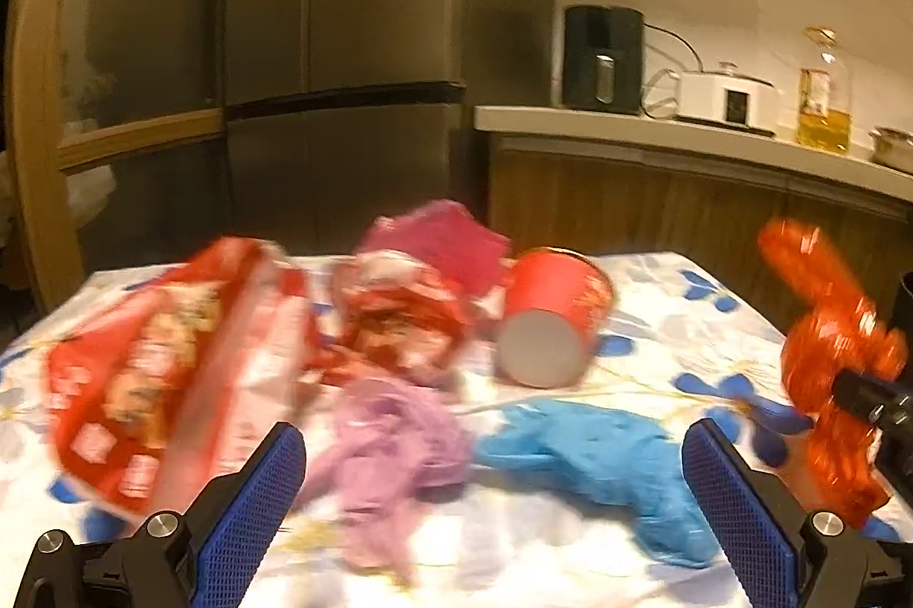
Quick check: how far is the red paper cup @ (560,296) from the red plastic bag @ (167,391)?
Approximately 20.3 cm
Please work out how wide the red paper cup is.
Approximately 5.6 cm
